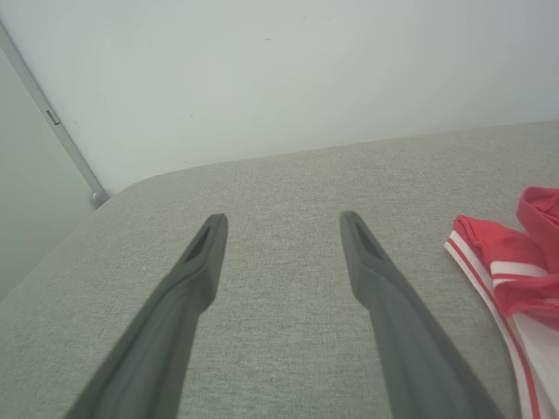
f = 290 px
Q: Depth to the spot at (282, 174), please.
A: 40.2 cm.
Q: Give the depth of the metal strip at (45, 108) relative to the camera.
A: 70.1 cm.
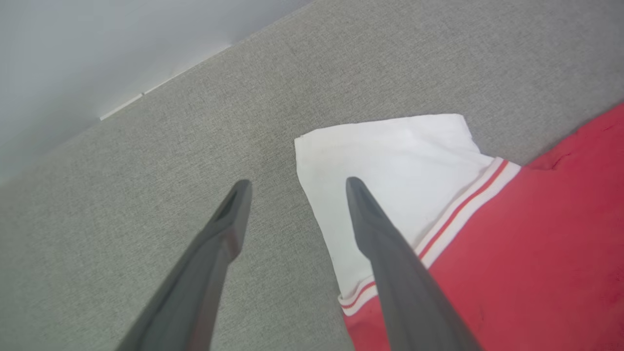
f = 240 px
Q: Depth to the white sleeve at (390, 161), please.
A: 18.9 cm.
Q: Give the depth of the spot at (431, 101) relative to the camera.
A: 20.0 cm.
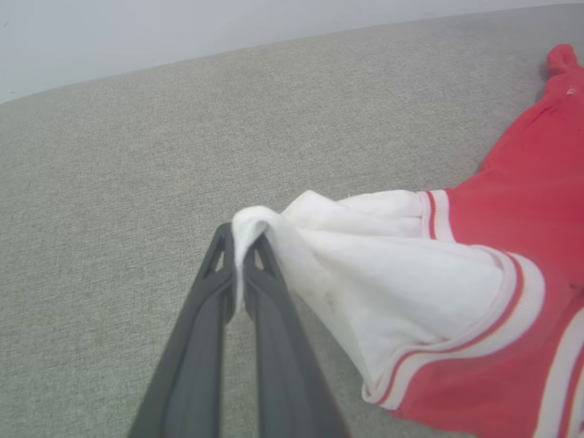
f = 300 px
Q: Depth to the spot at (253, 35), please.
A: 54.4 cm.
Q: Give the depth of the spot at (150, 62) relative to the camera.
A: 52.3 cm.
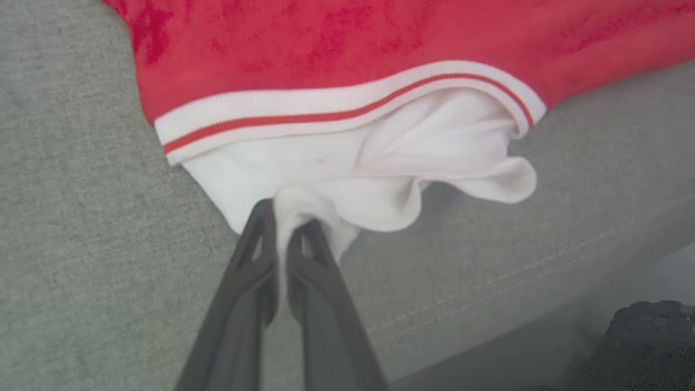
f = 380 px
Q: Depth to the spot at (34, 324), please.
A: 11.5 cm.
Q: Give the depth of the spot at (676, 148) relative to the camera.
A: 21.1 cm.
